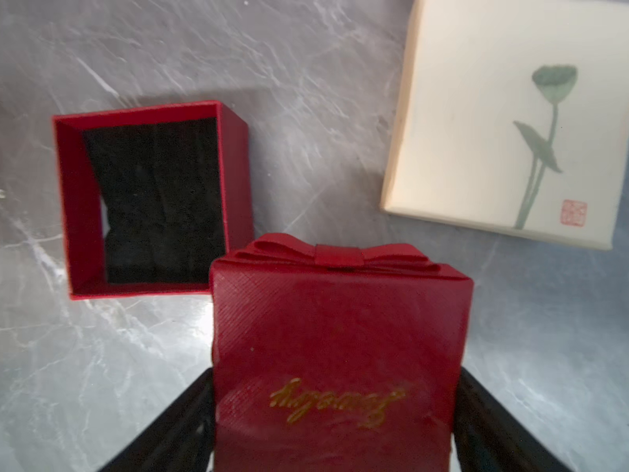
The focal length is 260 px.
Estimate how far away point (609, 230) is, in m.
0.10
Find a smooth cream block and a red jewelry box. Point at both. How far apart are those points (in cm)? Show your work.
Smooth cream block: at (522, 81), depth ≈ 10.1 cm
Red jewelry box: at (341, 325), depth ≈ 8.4 cm
Gap across the image ≈ 10.8 cm
Depth gap = 10.1 − 8.4 = 1.7 cm
Distance = √(gap across the image² + depth gap²) = √(10.8² + 1.7²) = 10.9 cm
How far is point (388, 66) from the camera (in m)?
0.14
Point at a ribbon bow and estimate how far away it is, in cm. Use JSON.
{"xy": [276, 248], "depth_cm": 9.0}
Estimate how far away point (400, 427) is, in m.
0.09
